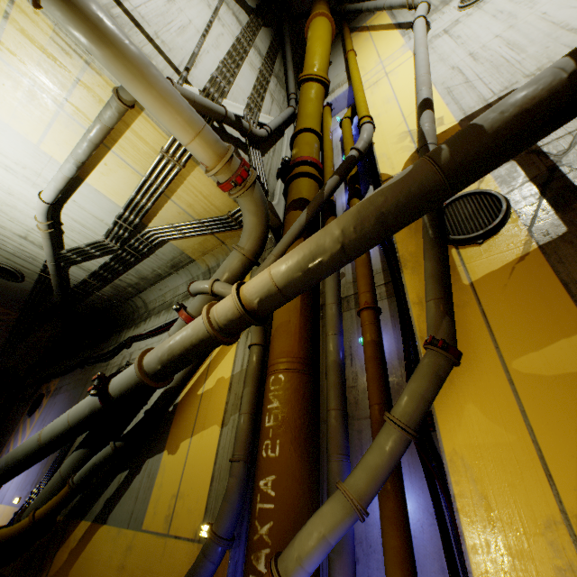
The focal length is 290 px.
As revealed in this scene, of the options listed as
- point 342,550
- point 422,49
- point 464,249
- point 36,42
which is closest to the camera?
point 342,550

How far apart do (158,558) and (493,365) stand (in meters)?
4.66

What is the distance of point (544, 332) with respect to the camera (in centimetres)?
251

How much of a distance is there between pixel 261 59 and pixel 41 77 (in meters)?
6.93

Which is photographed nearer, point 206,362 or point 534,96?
point 534,96

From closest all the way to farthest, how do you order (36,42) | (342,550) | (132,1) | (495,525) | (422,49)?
1. (495,525)
2. (342,550)
3. (36,42)
4. (132,1)
5. (422,49)

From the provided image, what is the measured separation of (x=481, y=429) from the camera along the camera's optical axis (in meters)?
2.42

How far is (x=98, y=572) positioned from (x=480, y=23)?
11608 mm

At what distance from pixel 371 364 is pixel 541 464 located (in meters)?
1.59

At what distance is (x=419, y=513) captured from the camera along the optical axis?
2.74 m

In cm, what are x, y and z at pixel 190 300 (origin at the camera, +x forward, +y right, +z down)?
(720, -244, 30)

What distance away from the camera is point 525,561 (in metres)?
1.93

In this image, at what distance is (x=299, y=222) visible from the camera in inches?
205

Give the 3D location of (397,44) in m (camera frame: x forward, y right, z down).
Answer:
(7.67, 2.89, -6.49)

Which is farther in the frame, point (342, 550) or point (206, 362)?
point (206, 362)

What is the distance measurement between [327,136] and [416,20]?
2.85 metres

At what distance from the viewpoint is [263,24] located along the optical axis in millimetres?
10570

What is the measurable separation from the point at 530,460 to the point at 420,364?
0.97m

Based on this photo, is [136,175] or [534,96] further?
[136,175]

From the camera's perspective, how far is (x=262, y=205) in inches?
203

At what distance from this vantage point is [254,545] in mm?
2814

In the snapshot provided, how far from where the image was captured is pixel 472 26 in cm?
583

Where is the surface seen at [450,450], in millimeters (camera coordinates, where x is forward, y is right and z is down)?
(2479, 1390, 1390)
